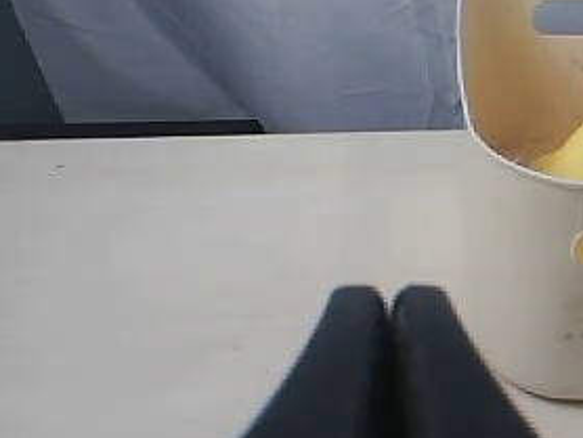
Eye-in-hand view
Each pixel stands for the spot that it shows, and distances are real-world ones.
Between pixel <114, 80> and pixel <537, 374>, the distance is 64cm.
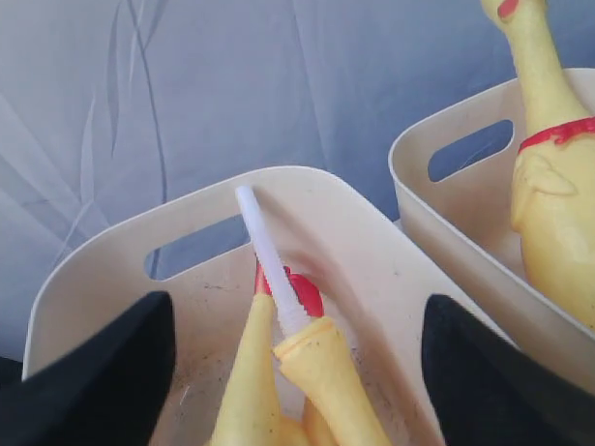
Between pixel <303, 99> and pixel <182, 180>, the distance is 15cm.
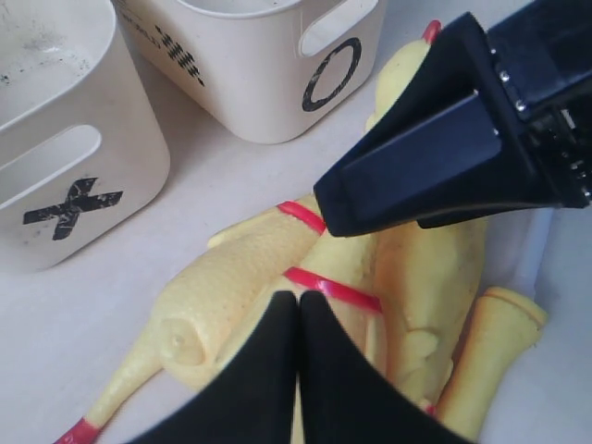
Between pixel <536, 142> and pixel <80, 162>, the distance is 25cm.
